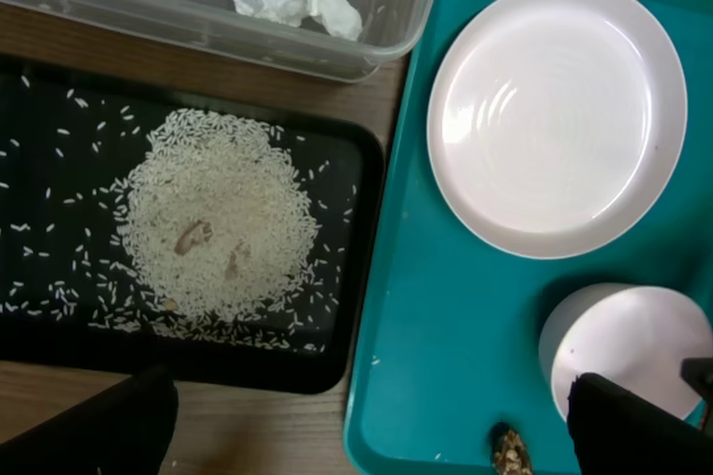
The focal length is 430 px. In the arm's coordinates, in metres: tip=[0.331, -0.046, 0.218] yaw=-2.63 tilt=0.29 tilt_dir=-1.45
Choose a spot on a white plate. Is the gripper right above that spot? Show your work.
White plate: at (556, 120)
Where the gripper would land: (338, 227)
Offset right in the picture ~ 0.156 m
Offset up in the picture ~ 0.078 m
Picture right, in the arm's axes = (cos(yaw), sin(yaw)) = (cos(-2.63), sin(-2.63)) = (-0.872, -0.490)
Picture up, in the arm's axes = (-sin(yaw), cos(yaw)) = (0.490, -0.872)
Move = offset right * picture right + offset up * picture up = 0.156 * (-0.872, -0.490) + 0.078 * (0.490, -0.872) = (-0.098, -0.144) m
Goal = tip + move = (0.331, -0.046) + (-0.098, -0.144) = (0.233, -0.190) m
Distance to move = sqrt((-0.098)**2 + (-0.144)**2) = 0.174 m
Lined up (within 0.02 m)? 0.174 >= 0.02, so no
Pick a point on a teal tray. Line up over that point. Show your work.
Teal tray: at (462, 298)
Where the gripper would land: (338, 227)
Offset right in the picture ~ 0.096 m
Offset up in the picture ~ -0.056 m
Picture right, in the arm's axes = (cos(yaw), sin(yaw)) = (cos(-2.63), sin(-2.63)) = (-0.872, -0.490)
Picture up, in the arm's axes = (-sin(yaw), cos(yaw)) = (0.490, -0.872)
Move = offset right * picture right + offset up * picture up = 0.096 * (-0.872, -0.490) + (-0.056) * (0.490, -0.872) = (-0.111, 0.002) m
Goal = tip + move = (0.331, -0.046) + (-0.111, 0.002) = (0.220, -0.044) m
Distance to move = sqrt((-0.111)**2 + 0.002**2) = 0.111 m
Lined up before moving (within 0.02 m)? 0.111 >= 0.02, so no
